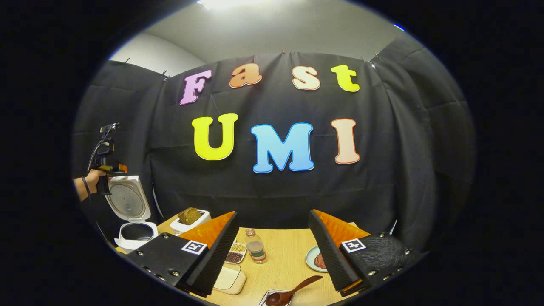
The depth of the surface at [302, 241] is 48.4 cm.
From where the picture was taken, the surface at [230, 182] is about 75.0 cm away.
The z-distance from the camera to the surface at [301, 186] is 71.1 cm.
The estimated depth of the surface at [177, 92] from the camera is 74.3 cm.
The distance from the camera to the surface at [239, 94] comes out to 76.3 cm.
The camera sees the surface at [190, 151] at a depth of 76.8 cm.
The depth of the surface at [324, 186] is 69.4 cm.
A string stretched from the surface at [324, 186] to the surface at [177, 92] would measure 125.7 cm.
